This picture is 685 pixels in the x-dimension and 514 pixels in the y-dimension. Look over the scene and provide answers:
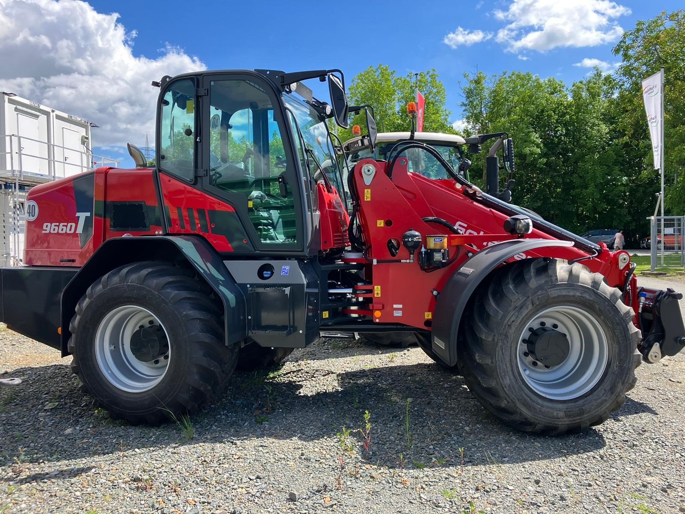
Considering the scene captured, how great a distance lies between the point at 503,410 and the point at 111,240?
333 centimetres

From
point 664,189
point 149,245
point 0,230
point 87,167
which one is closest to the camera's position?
point 149,245

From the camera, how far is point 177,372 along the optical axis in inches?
143

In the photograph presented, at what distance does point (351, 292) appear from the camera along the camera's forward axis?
4.14 meters

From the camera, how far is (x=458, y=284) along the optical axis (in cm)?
358

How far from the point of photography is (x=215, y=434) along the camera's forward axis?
3596 mm

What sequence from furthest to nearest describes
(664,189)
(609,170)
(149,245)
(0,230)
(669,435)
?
1. (609,170)
2. (664,189)
3. (0,230)
4. (149,245)
5. (669,435)

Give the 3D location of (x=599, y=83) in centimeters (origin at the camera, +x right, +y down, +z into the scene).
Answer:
(1672, -1129, 3123)

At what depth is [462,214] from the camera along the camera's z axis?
4.13 meters

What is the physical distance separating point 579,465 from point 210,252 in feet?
10.0

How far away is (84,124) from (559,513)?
44.8 feet

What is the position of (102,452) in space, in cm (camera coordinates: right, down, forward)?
(-167, 136, 334)

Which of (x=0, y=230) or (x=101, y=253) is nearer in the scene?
(x=101, y=253)

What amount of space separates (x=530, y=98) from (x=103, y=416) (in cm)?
3029

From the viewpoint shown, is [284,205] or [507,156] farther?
[507,156]

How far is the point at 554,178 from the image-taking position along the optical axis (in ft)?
98.5

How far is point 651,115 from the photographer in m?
15.9

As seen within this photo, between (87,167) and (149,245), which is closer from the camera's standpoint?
(149,245)

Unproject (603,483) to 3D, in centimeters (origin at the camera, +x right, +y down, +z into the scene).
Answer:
(153, 133, 283)

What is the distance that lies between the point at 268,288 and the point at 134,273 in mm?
1070

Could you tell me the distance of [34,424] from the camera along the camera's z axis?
12.5 ft

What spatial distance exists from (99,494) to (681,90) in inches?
950

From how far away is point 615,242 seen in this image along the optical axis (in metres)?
5.18
